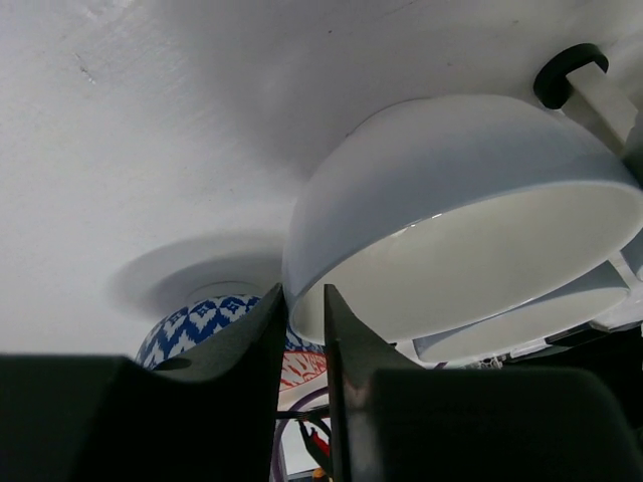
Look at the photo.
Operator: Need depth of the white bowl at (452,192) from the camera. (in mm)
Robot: About 90 millimeters
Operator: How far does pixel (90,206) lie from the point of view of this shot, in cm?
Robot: About 15.5 centimeters
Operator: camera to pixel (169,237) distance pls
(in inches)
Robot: About 7.3 inches
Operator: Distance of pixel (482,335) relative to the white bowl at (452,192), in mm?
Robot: About 208 millimeters
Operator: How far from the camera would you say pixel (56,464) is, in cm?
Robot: About 3.6 centimeters
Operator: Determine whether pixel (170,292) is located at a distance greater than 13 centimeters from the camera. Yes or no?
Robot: Yes
